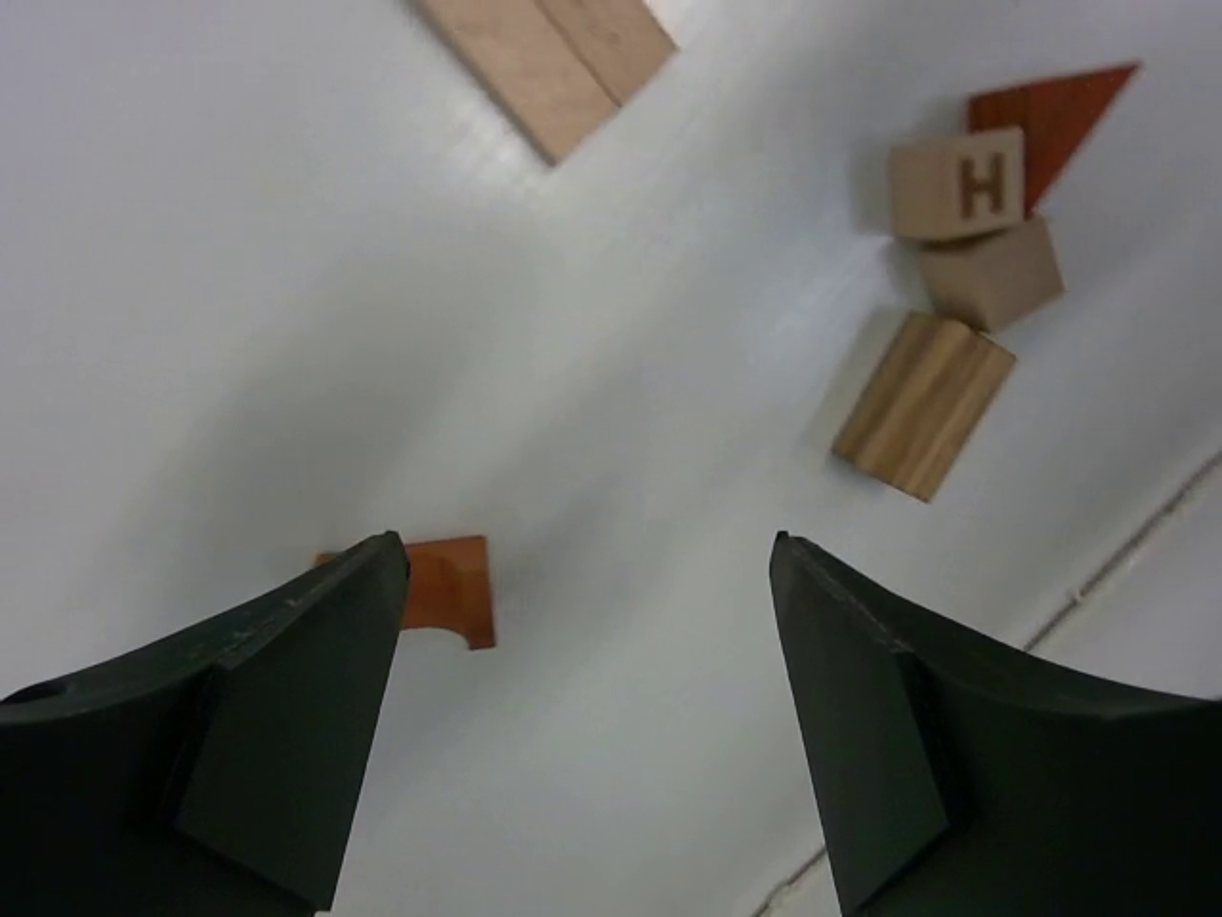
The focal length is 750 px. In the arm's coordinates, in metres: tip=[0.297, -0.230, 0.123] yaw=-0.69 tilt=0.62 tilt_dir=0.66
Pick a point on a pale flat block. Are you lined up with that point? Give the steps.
Pale flat block: at (545, 58)
Going straight down, the gripper lands at: (543, 425)
Error right in the image ~ 0.003 m
Error up in the image ~ 0.113 m
Image right, in the arm's axes = (cos(yaw), sin(yaw)) = (cos(-0.69), sin(-0.69)) = (0.771, -0.637)
Image up, in the arm's axes = (-sin(yaw), cos(yaw)) = (0.637, 0.771)
Move = error right * image right + error up * image up = 0.003 * (0.771, -0.637) + 0.113 * (0.637, 0.771) = (0.074, 0.085) m
New position = tip + move = (0.297, -0.230) + (0.074, 0.085) = (0.371, -0.145) m
Distance to move = sqrt(0.074**2 + 0.085**2) = 0.113 m
Lined up (within 0.02 m)? 0.113 >= 0.02, so no
